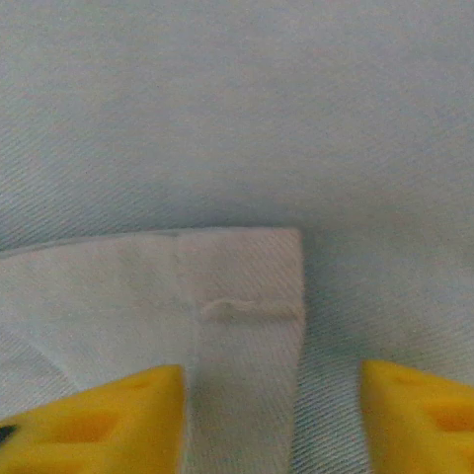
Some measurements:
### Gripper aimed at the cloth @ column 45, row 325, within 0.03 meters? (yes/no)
no

